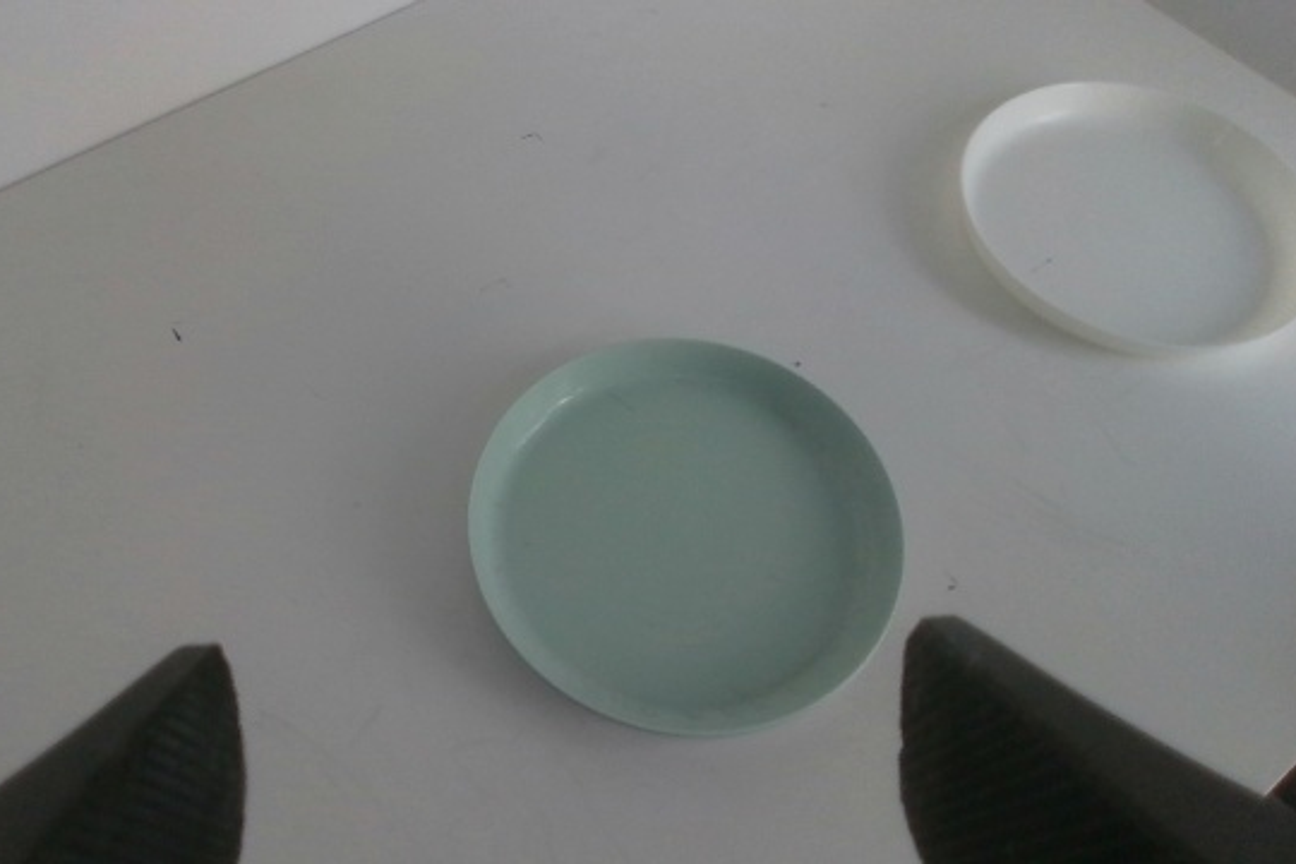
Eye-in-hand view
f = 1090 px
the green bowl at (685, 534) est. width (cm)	18.9
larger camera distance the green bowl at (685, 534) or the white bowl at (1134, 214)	white bowl
